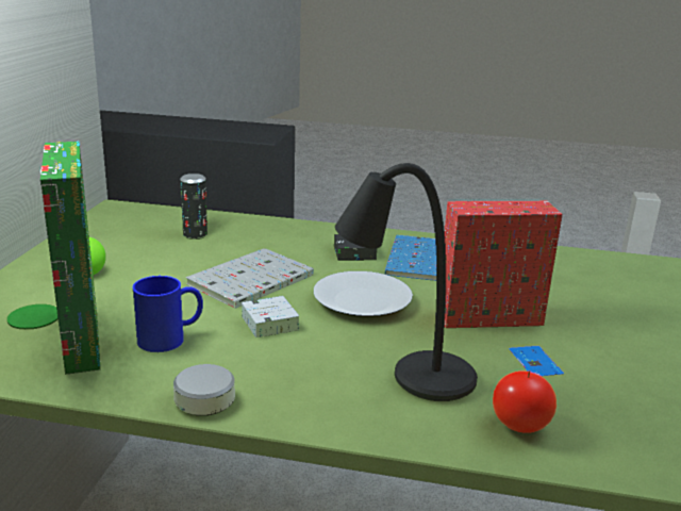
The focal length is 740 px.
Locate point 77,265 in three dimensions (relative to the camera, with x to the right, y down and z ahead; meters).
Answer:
(-0.370, 0.014, 1.031)

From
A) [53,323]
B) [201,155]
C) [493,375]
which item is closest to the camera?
[493,375]

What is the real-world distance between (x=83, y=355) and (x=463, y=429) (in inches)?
22.04

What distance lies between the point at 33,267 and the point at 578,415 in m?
1.03

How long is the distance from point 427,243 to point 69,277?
0.80 meters

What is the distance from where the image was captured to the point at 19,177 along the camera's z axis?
1442 mm

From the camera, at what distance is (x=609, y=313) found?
1.34 metres

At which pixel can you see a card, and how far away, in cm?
[535,360], 118.1 cm

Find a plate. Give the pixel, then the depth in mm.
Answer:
[363,293], 1371 mm

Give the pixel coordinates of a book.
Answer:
(413, 258)

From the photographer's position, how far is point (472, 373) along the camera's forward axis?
1107mm

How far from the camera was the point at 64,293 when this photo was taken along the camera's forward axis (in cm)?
104.1

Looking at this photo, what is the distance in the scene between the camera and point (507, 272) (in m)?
1.24

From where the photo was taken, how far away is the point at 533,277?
1.25m

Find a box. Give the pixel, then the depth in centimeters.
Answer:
(352,250), 150.7 centimeters

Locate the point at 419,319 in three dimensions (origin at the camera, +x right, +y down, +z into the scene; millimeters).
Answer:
(138, 112, 1293)

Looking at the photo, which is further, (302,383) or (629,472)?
(302,383)

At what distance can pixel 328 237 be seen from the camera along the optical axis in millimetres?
1627

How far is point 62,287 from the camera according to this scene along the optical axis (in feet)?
3.40

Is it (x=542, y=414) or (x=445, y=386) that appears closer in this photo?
(x=542, y=414)

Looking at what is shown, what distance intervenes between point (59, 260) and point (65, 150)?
7.18 inches
